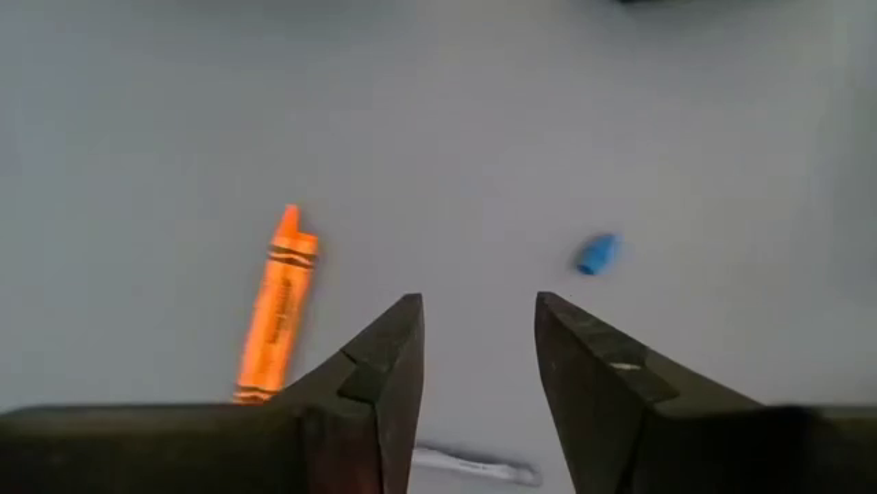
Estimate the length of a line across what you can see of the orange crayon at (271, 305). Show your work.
Physical span ≈ 1.9 cm
Opposite edges: (255, 301), (300, 313)
Apparent span = √((300 - 255)² + (313 - 301)²) = 47 px
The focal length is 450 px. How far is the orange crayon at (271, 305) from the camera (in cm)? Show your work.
Distance from the camera = focal length · physical span / apparent span = 450 · 1.9 / 47 = 18.2 cm
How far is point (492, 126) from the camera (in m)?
0.21
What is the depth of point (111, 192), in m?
0.18
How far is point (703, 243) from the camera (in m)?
0.24
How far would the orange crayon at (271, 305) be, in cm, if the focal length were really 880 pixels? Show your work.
Distance from the camera = focal length · physical span / apparent span = 880 · 1.9 / 47 = 35.6 cm
